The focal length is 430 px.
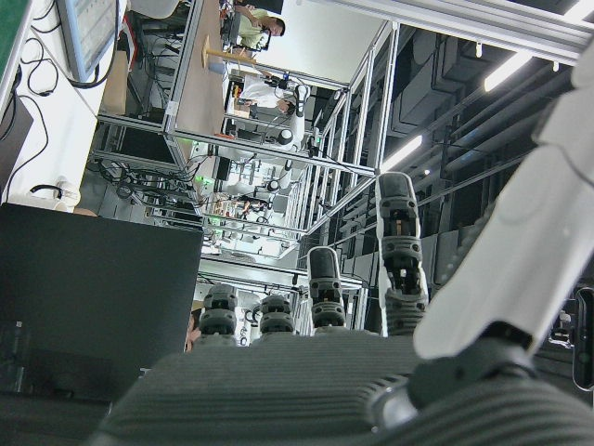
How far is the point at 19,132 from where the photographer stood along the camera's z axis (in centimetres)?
73.7

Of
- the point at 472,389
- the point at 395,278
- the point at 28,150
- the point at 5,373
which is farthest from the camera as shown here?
the point at 28,150

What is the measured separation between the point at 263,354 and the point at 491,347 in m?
0.044

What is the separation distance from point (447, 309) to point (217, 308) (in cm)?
15.6

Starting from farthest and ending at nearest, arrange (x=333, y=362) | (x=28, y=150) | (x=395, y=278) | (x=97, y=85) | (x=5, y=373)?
(x=97, y=85) > (x=28, y=150) > (x=5, y=373) > (x=395, y=278) > (x=333, y=362)

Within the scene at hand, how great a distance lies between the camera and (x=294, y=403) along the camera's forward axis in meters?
0.075

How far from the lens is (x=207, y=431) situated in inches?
2.81

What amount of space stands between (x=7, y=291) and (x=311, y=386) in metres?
0.711

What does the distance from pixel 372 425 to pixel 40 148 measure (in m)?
1.043

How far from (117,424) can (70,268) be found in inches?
25.85

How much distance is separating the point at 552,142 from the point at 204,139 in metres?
2.296

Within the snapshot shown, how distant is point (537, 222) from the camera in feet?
0.222

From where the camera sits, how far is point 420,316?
15.8cm

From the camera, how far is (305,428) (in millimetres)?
71

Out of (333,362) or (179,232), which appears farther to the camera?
(179,232)

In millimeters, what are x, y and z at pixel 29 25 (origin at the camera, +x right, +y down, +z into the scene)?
(-215, -160, 341)

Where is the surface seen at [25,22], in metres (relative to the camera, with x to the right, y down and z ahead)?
(-0.211, -0.157, 0.330)

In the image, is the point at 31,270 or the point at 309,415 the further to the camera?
the point at 31,270

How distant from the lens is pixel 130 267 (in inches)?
25.77

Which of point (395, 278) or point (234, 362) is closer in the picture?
point (234, 362)

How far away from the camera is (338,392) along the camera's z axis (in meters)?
0.077

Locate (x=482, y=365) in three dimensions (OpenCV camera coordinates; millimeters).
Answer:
(27, 21, 64)

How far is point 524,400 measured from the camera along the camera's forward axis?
59 mm
